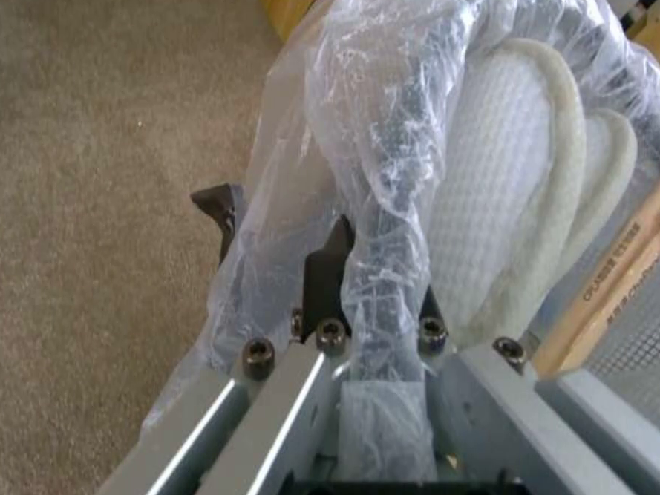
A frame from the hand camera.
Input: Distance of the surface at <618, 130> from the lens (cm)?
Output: 15.5cm, roughly.
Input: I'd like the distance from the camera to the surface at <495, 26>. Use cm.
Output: It's roughly 14.6cm from the lens.
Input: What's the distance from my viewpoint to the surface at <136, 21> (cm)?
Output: I'd estimate 55.7cm.
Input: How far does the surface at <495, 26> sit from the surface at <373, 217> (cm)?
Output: Straight line: 9.1cm.
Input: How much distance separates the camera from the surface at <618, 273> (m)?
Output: Roughly 0.152m.
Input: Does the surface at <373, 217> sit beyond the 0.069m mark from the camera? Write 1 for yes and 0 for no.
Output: 1
